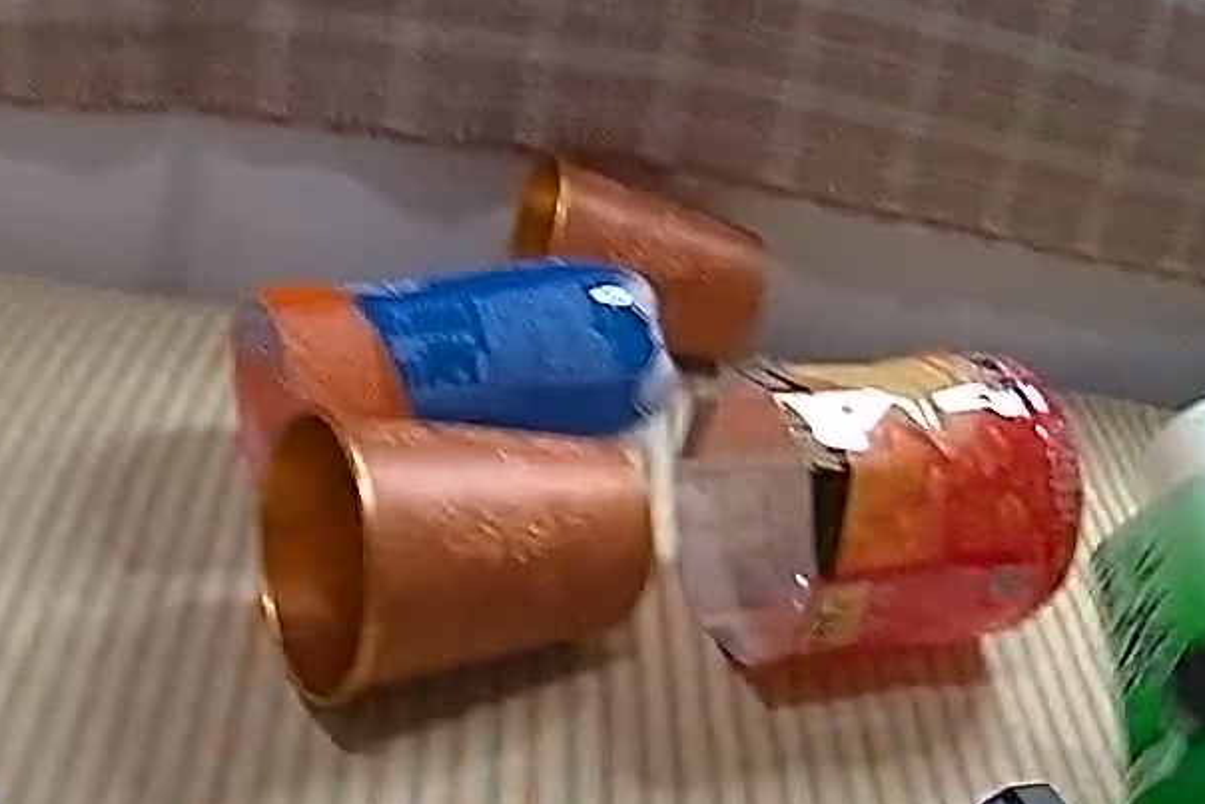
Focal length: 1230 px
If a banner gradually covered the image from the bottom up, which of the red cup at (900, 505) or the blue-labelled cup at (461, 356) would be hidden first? the red cup
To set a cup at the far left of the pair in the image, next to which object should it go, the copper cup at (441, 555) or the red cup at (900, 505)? the copper cup
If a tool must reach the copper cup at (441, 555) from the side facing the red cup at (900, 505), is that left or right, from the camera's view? right
